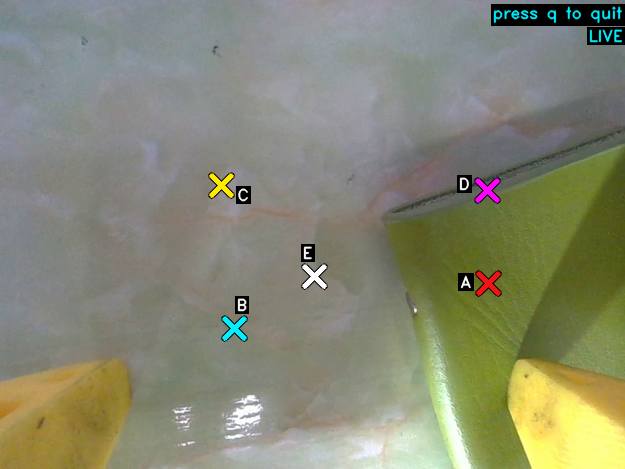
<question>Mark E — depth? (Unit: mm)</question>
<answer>~97mm</answer>
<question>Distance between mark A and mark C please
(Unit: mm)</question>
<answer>~66mm</answer>
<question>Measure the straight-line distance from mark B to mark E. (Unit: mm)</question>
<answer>~24mm</answer>
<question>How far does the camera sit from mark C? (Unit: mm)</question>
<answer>~92mm</answer>
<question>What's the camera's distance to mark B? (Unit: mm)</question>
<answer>~96mm</answer>
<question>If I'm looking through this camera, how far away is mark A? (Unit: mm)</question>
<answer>~87mm</answer>
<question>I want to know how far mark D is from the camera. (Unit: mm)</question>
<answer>~87mm</answer>
